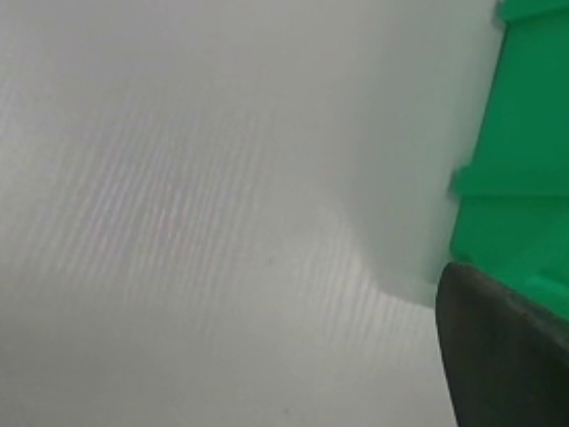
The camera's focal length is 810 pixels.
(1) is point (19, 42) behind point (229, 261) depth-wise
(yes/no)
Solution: no
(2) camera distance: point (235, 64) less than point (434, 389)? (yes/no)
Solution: yes
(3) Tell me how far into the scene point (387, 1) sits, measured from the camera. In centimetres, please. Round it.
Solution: Roughly 37 centimetres.
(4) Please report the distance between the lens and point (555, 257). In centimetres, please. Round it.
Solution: 34 centimetres from the camera.
